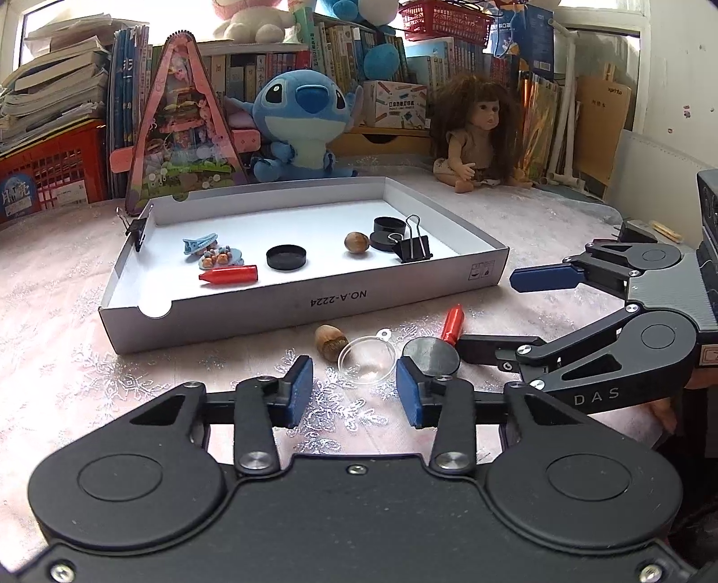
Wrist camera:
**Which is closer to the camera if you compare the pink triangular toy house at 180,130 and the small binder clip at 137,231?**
Pretty sure it's the small binder clip.

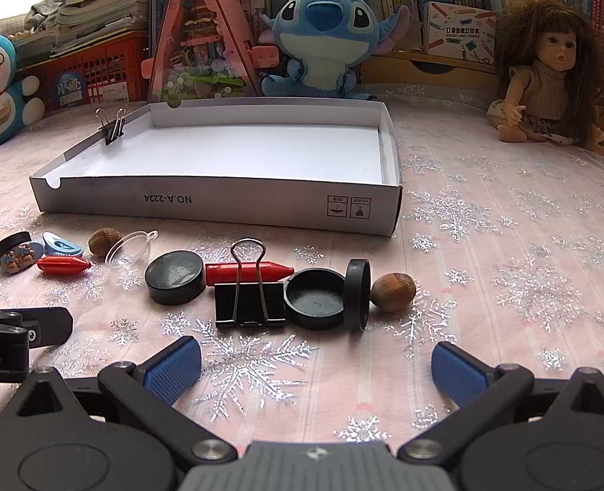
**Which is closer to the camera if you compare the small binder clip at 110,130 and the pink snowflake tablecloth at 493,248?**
Pretty sure it's the pink snowflake tablecloth.

